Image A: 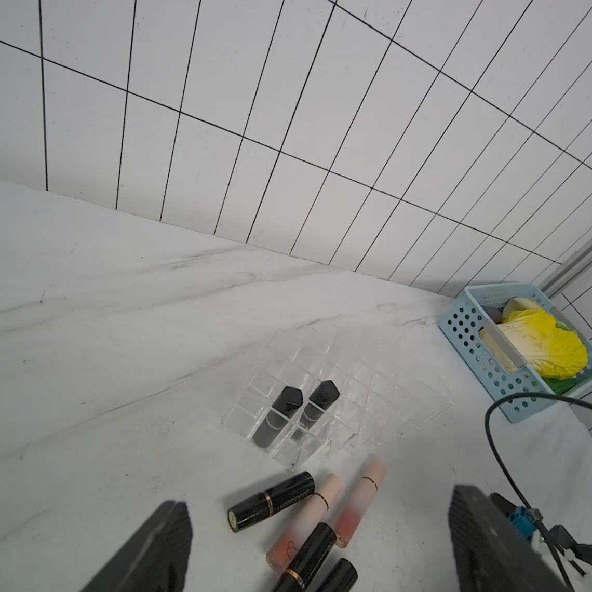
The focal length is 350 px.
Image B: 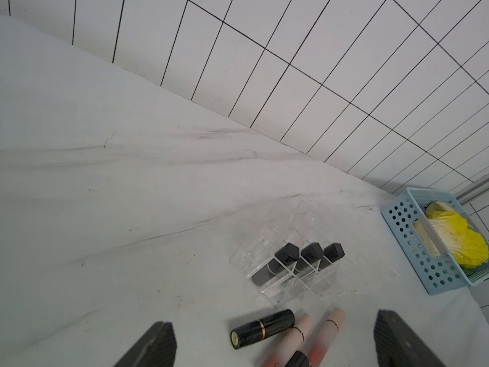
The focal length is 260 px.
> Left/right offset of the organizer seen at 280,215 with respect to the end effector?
About 0.035 m right, I think.
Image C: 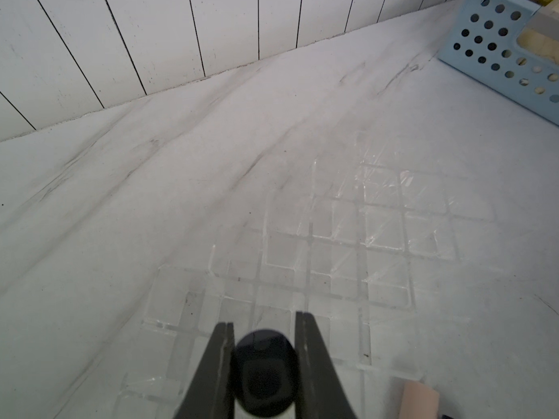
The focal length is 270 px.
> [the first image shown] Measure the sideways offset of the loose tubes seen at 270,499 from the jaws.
About 0.024 m left, I think.
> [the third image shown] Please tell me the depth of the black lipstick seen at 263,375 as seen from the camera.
I'd estimate 0.073 m.
